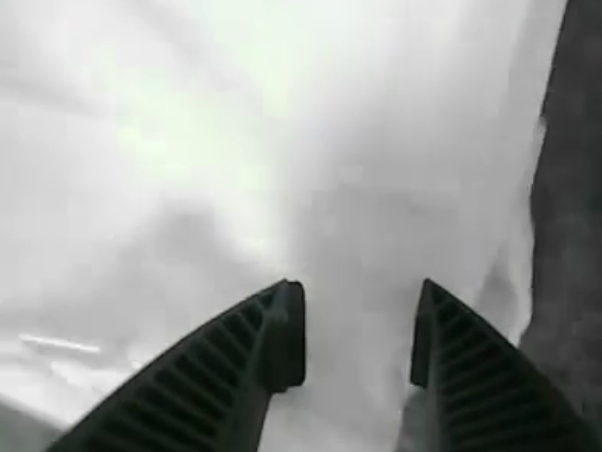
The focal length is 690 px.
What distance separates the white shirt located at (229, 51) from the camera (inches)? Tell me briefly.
The camera is separated from the white shirt located at (229, 51) by 6.2 inches.
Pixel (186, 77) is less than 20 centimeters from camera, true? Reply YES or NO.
YES
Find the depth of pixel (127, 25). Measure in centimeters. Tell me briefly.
In camera coordinates, pixel (127, 25) has a depth of 15.6 centimeters.
